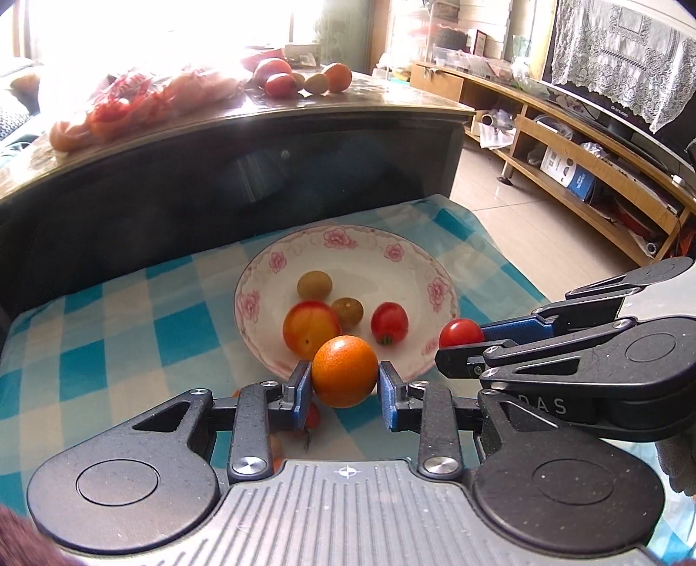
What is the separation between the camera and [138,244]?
0.274 meters

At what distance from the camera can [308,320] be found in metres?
0.218

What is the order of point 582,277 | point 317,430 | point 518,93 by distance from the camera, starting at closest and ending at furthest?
point 317,430
point 582,277
point 518,93

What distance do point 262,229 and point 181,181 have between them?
0.348 ft

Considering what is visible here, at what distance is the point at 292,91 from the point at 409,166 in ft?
0.530

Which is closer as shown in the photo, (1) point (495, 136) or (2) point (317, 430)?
(2) point (317, 430)

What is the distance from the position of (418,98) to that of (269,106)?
0.185 meters

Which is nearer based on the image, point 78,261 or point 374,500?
point 374,500

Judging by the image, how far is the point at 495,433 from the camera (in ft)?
0.233

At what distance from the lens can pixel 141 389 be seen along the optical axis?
208mm

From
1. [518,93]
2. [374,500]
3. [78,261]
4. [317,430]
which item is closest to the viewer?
[374,500]

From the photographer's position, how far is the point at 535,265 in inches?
30.92

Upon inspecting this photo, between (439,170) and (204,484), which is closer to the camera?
(204,484)

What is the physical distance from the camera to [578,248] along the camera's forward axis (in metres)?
0.866

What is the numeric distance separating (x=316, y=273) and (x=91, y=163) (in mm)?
220

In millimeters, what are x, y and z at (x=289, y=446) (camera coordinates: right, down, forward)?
(-37, 101, 195)

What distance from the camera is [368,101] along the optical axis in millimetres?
281

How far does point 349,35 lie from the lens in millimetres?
1964

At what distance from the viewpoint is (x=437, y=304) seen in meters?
0.259

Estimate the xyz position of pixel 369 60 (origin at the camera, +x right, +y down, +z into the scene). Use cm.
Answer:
(19.6, -189.7, 214.8)

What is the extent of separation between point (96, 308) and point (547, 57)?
1.523 m

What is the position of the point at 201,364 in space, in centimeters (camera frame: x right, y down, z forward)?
(-11.3, 5.6, 23.2)

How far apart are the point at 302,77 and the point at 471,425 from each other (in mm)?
350
